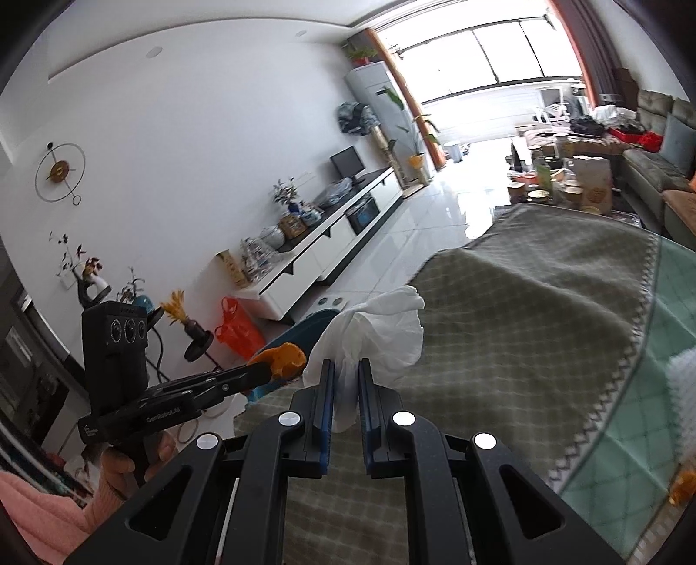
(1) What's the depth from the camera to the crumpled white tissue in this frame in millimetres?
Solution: 117 mm
